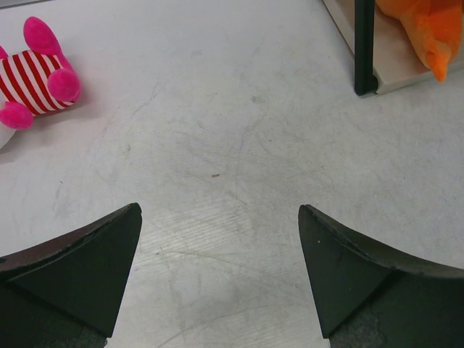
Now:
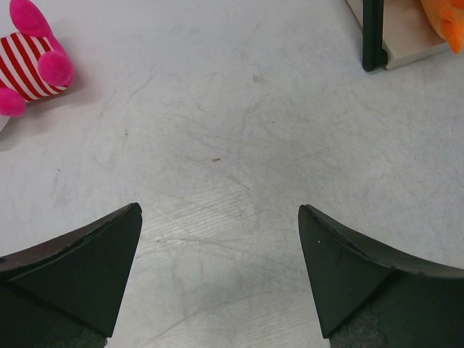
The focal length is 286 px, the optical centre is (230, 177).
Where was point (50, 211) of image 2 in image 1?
[51, 222]
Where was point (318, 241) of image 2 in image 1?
on the gripper
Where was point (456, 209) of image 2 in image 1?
[443, 227]
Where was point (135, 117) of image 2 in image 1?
[137, 133]
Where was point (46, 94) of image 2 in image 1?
[53, 109]
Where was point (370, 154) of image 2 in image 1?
[362, 173]
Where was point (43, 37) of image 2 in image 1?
[54, 55]
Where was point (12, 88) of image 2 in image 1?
[21, 102]
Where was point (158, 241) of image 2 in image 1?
[157, 254]
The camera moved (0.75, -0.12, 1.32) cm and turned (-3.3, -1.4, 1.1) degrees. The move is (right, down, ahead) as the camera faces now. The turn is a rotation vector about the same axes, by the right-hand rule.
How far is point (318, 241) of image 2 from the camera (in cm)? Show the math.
In image 1: it moves with the camera, so can't triangulate
Estimated depth ≈ 11.6 cm
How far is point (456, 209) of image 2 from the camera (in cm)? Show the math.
In image 1: (443, 227)
Lens distortion: small
With the camera's turn undone = (443, 227) rotated by (3.3, 1.4, -1.1) degrees = (453, 207)
Shift in x = 453 − 456 = -3 px, too small to triangulate
Estimated depth ≈ 35.7 cm
